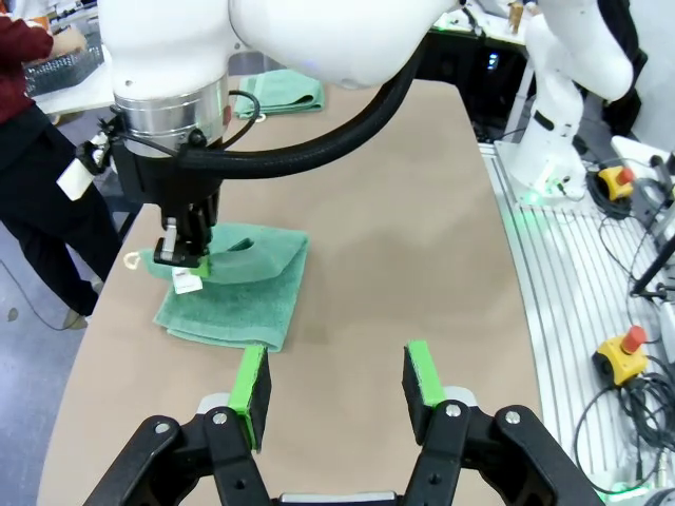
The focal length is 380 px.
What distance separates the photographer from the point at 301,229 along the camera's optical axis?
0.561m

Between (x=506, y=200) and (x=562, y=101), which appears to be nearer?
(x=562, y=101)

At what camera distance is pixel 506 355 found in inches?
17.20

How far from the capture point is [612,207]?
2.584 ft

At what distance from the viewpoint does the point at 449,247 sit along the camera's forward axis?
544 millimetres

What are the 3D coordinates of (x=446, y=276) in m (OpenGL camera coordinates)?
(0.152, -0.023, -0.511)

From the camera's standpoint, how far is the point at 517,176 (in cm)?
83.1

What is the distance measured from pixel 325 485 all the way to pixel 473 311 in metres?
0.283

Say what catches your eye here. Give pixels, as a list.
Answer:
- dark mesh basket (58,74)

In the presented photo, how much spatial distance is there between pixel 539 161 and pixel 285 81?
0.610 meters

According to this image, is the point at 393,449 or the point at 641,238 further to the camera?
the point at 641,238

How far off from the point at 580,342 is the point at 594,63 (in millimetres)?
499

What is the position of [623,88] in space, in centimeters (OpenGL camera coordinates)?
(51.2, 30.6, -49.1)

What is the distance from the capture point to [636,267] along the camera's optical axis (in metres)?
0.700

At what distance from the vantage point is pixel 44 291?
1.483 metres

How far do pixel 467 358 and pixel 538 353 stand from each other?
0.800ft

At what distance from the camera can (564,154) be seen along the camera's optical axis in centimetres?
74.5

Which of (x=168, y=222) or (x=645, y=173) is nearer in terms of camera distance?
(x=168, y=222)
